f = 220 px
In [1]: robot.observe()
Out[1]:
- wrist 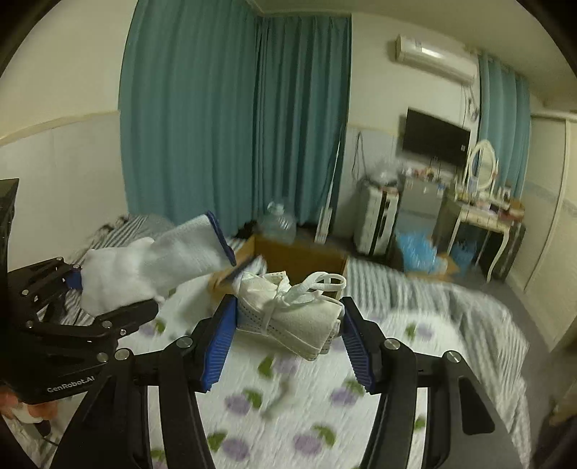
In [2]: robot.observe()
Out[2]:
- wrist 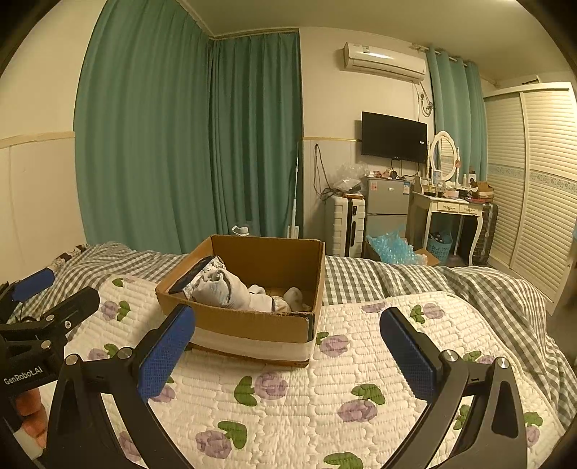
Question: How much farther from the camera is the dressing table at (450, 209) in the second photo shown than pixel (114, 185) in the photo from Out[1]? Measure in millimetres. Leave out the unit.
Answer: 925

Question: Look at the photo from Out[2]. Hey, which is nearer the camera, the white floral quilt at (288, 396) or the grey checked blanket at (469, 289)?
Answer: white floral quilt

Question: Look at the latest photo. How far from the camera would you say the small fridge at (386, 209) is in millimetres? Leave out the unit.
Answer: 1730

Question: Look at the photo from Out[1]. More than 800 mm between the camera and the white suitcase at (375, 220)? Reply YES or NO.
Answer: YES

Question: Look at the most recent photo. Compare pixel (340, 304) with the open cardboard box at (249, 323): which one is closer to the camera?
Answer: open cardboard box at (249, 323)

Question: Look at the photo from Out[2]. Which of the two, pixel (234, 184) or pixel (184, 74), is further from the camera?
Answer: pixel (234, 184)

